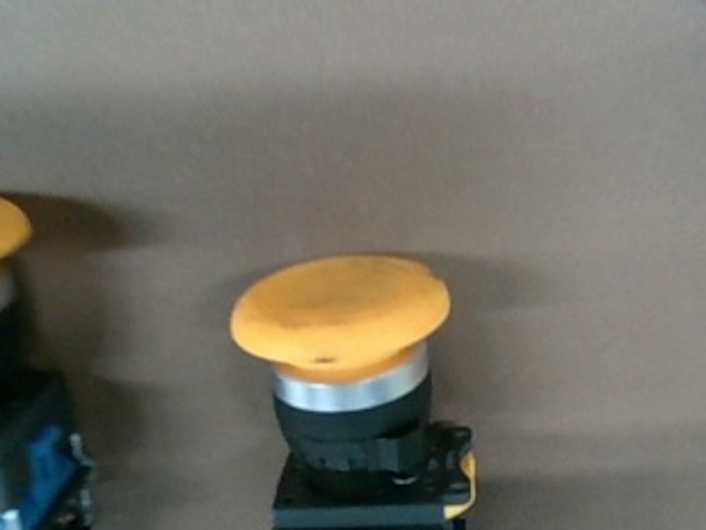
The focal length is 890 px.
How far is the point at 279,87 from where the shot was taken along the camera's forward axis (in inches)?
6.67

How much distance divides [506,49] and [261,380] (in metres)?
0.084

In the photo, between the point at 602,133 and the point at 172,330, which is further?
the point at 172,330

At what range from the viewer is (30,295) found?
7.46 inches

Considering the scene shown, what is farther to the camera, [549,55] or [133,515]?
[133,515]

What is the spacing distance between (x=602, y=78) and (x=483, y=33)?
0.078 ft

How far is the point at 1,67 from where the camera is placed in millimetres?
175

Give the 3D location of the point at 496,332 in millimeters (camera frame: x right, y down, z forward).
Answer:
(30, 14, 179)

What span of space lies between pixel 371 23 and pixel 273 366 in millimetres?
65

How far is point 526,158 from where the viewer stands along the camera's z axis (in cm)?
16.7

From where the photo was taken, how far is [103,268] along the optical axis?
0.186m

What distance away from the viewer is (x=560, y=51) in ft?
0.526

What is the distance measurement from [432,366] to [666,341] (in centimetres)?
4.8

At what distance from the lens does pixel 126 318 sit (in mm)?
189

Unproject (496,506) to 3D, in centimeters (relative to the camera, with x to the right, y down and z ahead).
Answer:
(3.2, 5.3, 19.1)

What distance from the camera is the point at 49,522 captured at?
18.3 cm

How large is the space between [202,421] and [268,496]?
0.073ft

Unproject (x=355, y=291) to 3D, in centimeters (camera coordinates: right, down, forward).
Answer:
(0.1, 0.5, 16.0)

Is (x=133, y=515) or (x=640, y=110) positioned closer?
(x=640, y=110)

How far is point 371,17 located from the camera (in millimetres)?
163

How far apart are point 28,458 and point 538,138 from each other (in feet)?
0.379
